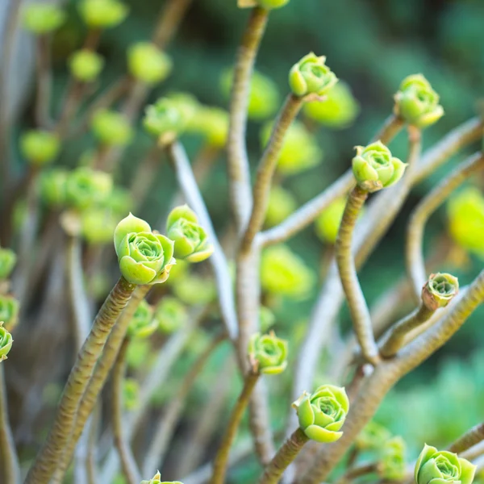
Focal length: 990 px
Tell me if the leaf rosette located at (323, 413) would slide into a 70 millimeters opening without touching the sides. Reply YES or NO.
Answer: YES.
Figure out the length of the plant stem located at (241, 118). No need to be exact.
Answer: 178 millimeters.
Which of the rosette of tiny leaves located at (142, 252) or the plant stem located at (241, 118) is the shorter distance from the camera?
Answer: The rosette of tiny leaves.
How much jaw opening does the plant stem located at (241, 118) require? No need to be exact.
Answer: 13 millimeters.
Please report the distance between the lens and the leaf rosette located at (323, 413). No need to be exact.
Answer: 604 millimeters.
